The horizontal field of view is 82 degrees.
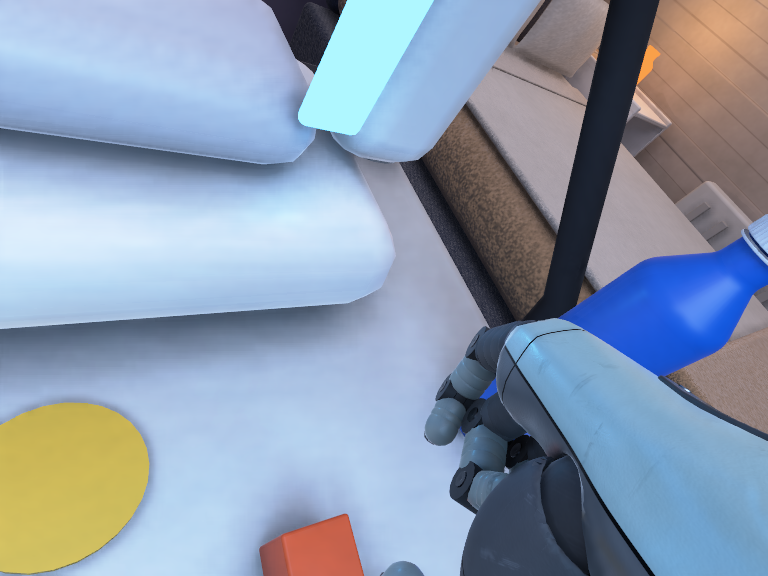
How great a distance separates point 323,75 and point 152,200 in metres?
0.11

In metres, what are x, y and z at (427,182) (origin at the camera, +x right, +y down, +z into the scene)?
(0.160, -0.389, 1.626)

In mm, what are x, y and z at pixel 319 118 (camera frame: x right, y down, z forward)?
(-35, -93, 242)

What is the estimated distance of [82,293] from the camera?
0.21 meters

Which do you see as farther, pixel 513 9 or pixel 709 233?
pixel 709 233

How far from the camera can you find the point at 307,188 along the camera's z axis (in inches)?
11.67

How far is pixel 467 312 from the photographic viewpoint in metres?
0.47

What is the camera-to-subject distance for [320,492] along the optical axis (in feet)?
0.94

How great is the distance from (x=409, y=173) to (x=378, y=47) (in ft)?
4.64

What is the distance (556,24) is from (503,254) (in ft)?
4.69

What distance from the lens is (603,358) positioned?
10.6cm

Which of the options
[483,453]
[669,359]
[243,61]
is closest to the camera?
[483,453]

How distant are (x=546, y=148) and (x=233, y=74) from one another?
1564 mm

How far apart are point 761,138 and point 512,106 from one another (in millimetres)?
1582

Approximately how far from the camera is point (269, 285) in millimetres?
270

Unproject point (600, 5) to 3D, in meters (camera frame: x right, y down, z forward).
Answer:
(1.038, -1.354, 2.112)

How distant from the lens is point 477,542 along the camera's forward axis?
9.6 centimetres

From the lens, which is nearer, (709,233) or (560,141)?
(560,141)

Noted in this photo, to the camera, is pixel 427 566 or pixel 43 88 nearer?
pixel 43 88

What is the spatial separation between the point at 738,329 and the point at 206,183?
183.0 cm

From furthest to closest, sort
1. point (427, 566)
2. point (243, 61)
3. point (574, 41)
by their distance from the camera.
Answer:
point (574, 41) → point (427, 566) → point (243, 61)

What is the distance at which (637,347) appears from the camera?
0.850ft

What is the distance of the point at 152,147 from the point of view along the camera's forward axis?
0.23m
